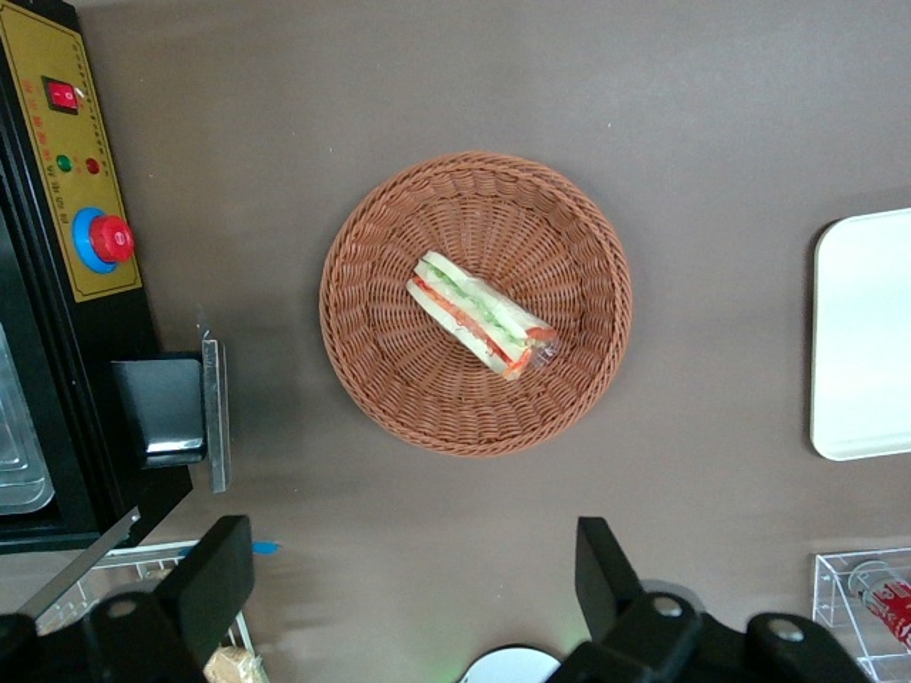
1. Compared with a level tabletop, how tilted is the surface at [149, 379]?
12 degrees
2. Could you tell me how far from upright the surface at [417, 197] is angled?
30 degrees
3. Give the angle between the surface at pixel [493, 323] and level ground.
44 degrees
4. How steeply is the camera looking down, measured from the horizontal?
74 degrees
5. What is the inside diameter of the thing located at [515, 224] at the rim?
0.274 m
